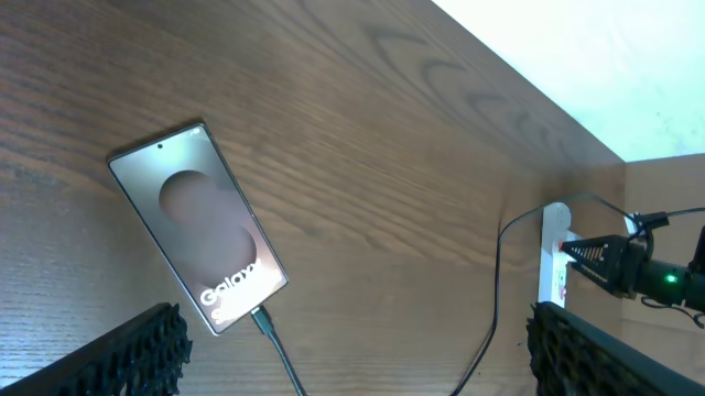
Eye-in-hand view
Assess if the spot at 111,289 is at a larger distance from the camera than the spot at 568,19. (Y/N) N
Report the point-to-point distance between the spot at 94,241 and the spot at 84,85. 4.5 inches
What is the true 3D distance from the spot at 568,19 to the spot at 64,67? 23.3 inches
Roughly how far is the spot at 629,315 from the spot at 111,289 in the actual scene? 42.9 inches
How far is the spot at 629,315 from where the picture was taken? 34.9 inches
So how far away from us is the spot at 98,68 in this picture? 10.3 inches
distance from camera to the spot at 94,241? 10.1 inches
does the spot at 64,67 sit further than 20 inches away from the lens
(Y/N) N
